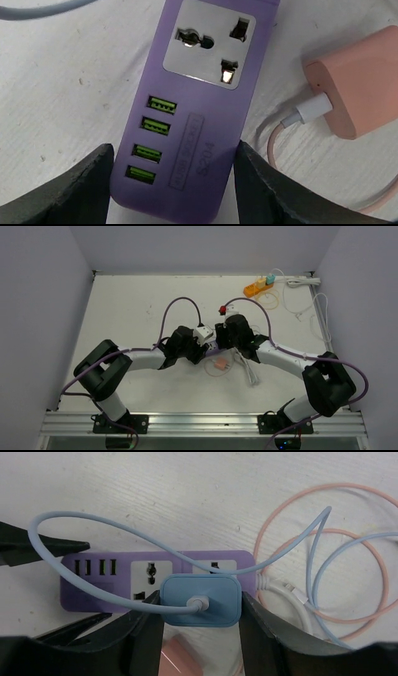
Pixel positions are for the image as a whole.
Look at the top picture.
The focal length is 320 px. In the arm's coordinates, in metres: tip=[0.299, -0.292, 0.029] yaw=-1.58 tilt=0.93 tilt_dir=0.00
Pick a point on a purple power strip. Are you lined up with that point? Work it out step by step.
Purple power strip: at (200, 102)
Spot straight below the gripper: (175, 148)
Error right in the picture: about 0.012 m
Error up in the picture: about 0.020 m
Picture right, in the arm's axes = (cos(yaw), sin(yaw)) = (cos(-1.58), sin(-1.58)) = (-0.009, -1.000)
Picture up, in the arm's axes = (-sin(yaw), cos(yaw)) = (1.000, -0.009)
Move = error right * picture right + error up * picture up = 0.012 * (-0.009, -1.000) + 0.020 * (1.000, -0.009) = (0.020, -0.012) m
New position = tip + move = (0.299, -0.292) + (0.020, -0.012) = (0.319, -0.304) m
Length of the move = sqrt(0.020^2 + (-0.012)^2) = 0.023 m
Lined up (within 0.02 m)? 0.023 >= 0.02, so no
